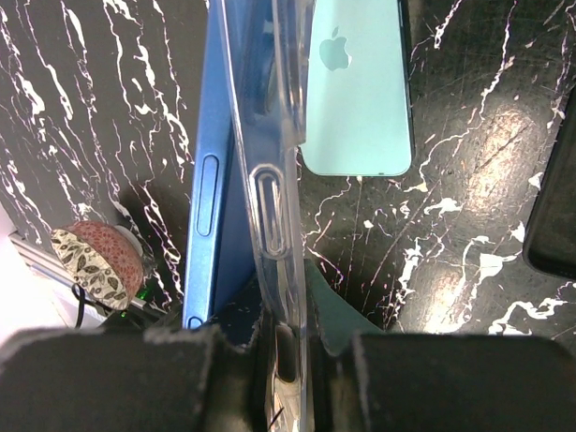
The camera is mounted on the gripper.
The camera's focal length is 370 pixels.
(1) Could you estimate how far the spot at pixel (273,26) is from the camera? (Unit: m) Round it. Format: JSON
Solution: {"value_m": 0.06}
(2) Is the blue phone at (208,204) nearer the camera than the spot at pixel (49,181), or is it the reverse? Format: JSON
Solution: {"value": "blue phone at (208,204)"}
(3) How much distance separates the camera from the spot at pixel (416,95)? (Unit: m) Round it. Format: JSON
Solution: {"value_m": 0.19}
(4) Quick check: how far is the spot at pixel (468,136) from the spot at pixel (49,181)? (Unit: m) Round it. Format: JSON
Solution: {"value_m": 0.49}
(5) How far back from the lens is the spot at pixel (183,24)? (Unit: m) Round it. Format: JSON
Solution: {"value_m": 0.24}
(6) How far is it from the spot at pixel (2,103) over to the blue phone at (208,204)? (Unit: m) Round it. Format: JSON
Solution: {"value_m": 0.48}
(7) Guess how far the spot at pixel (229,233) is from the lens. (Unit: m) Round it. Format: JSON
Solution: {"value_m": 0.08}
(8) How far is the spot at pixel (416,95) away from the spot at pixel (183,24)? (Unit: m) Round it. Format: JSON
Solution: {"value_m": 0.16}
